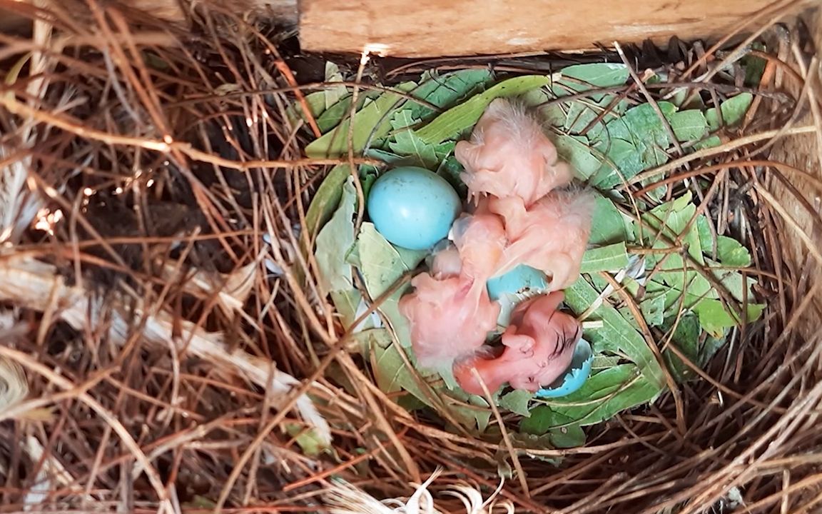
quick q: the green leaf @ (x=476, y=108) under 400 mm from the cam? Answer yes or no.
=> yes
what depth is the newly hatched chick @ (x=526, y=350) at
(Unit: millimetres)
=> about 331 mm
I want the one farther from the camera, the surface at (x=330, y=183) or the surface at (x=18, y=168).
=> the surface at (x=330, y=183)
depth from camera for the blue egg @ (x=412, y=207)
(Unit: millimetres)
=> about 323 mm
